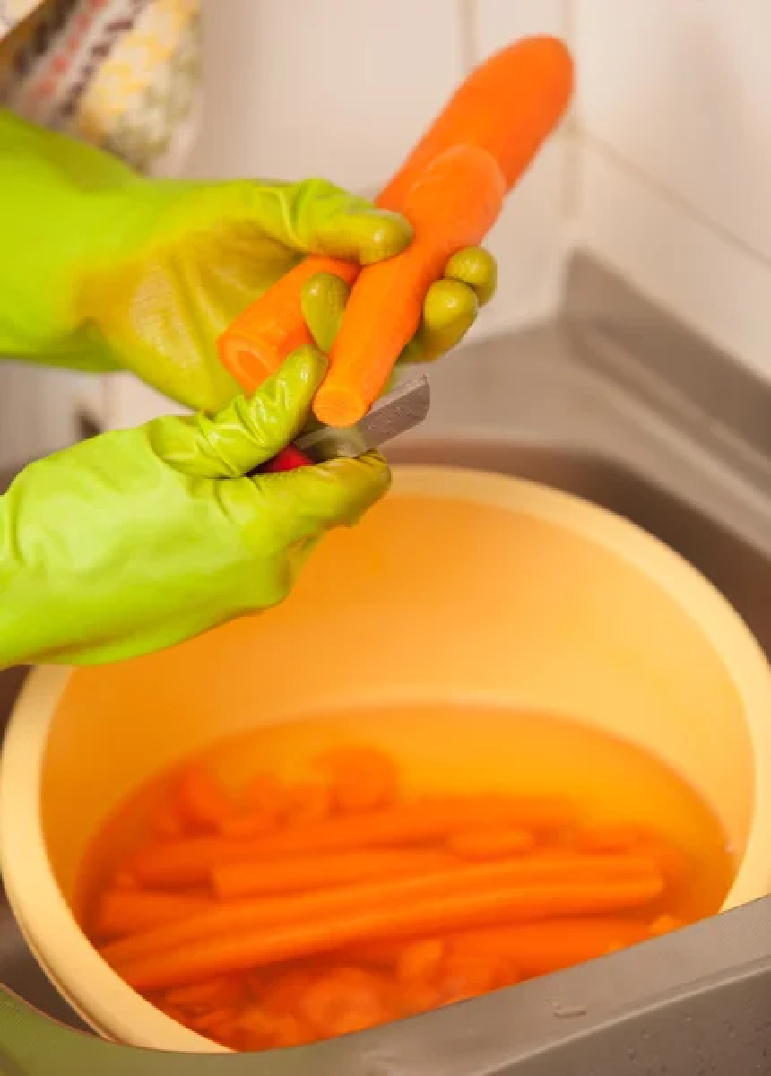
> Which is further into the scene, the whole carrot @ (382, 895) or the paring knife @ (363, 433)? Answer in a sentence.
Depth comparison of the whole carrot @ (382, 895) and the paring knife @ (363, 433): the farther is the whole carrot.
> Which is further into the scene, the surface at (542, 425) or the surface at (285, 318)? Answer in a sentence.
Depth comparison of the surface at (542, 425) and the surface at (285, 318): the farther is the surface at (542, 425).
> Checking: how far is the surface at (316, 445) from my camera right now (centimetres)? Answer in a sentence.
In this image, the depth of the surface at (316, 445) is roughly 78.5 cm.
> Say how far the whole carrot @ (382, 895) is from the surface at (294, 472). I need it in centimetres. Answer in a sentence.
The distance separating the whole carrot @ (382, 895) and the surface at (294, 472) is roughly 21.2 cm.
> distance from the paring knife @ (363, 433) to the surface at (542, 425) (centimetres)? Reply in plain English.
Straight-line distance, the paring knife @ (363, 433) to the surface at (542, 425): 26.6 cm.
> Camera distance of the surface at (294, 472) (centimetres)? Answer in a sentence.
The z-distance from the camera to the surface at (294, 472) is 77.2 cm.
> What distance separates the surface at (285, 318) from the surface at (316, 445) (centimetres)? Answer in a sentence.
The real-world distance between the surface at (285, 318) and the surface at (316, 445) is approximately 4.6 cm.
